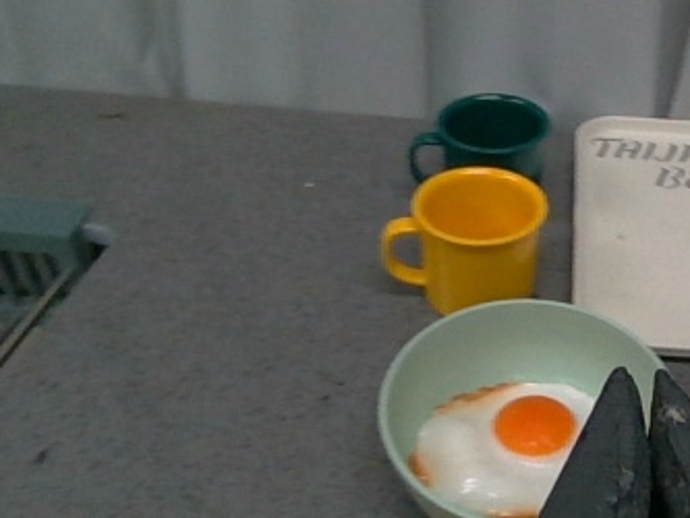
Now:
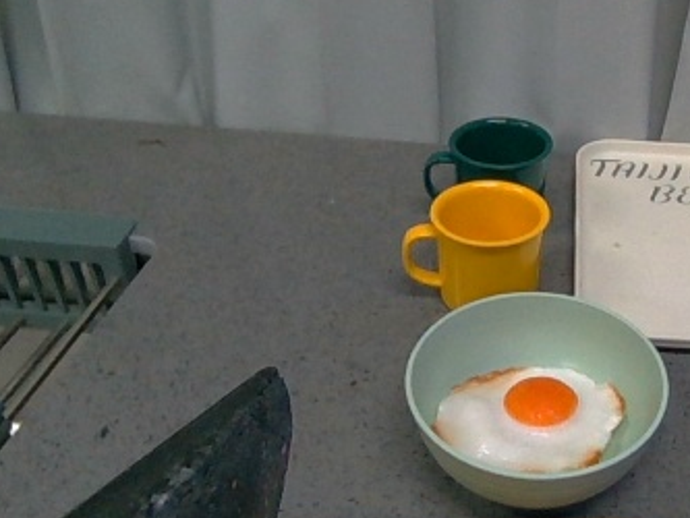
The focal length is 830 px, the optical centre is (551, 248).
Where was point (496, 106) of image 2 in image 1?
[489, 80]
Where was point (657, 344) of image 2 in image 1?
[664, 354]
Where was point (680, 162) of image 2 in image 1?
out of view
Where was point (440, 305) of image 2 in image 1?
[425, 306]
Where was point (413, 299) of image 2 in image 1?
[395, 298]
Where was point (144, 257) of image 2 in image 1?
[99, 247]
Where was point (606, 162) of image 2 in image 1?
[608, 141]
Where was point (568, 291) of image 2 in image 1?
[566, 291]
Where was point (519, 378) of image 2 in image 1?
[509, 396]
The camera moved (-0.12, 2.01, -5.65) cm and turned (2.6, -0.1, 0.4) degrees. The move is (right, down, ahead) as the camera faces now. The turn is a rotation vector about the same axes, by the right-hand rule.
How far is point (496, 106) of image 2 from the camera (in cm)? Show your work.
In image 1: (489, 80)
Lens distortion: small
Corrected for the turn = (489, 80) rotated by (-2.6, 0.1, -0.4) degrees = (490, 119)
Disparity in y = 119 − 106 = 13 px
Pixels from centre = 119 − 248 = -129 px
Depth = (focal length × move down − pixels from centre × move ahead) ÷ disparity = (830 × 2.01 − (-129) × (-5.65)) ÷ 13 = (1668.3 − 728.85) ÷ 13 = 939.45 ÷ 13 = 72.3 cm
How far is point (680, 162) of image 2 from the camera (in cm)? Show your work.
In image 1: out of view, so can't triangulate
Depth ≈ 73.5 cm
